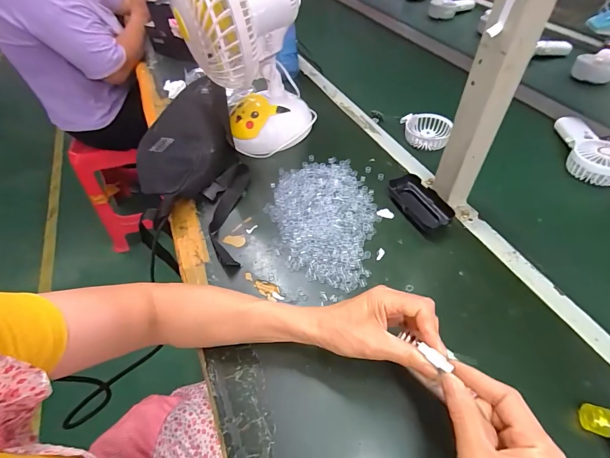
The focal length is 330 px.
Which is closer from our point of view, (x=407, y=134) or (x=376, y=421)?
(x=376, y=421)

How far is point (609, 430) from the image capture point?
0.302 meters

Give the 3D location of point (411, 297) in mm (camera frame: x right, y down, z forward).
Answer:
(95, 61, 293)

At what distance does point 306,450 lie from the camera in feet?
1.083

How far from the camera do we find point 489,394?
0.250 metres

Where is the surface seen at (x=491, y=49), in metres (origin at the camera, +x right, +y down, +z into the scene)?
(0.205, -0.196, 0.362)

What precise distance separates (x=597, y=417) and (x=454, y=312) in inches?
5.93

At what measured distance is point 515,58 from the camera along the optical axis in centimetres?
35.6

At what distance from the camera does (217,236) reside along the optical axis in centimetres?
50.9

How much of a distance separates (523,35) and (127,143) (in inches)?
45.27

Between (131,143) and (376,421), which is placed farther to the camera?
(131,143)

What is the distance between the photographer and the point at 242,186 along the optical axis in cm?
57.0

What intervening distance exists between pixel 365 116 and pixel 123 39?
0.833m

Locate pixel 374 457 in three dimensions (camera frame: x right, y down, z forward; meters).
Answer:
(0.069, 0.225, 0.325)

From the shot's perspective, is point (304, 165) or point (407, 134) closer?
point (304, 165)

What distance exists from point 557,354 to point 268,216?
40.2 centimetres

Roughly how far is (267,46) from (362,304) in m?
0.453

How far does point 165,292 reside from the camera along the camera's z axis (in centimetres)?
37.6

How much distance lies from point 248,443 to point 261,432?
1.6 centimetres

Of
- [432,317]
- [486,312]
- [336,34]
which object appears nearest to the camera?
[432,317]

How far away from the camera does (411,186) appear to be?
527 millimetres

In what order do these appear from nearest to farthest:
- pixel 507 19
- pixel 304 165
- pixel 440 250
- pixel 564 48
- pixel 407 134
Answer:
pixel 507 19 < pixel 440 250 < pixel 304 165 < pixel 407 134 < pixel 564 48

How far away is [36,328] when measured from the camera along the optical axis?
0.253 m
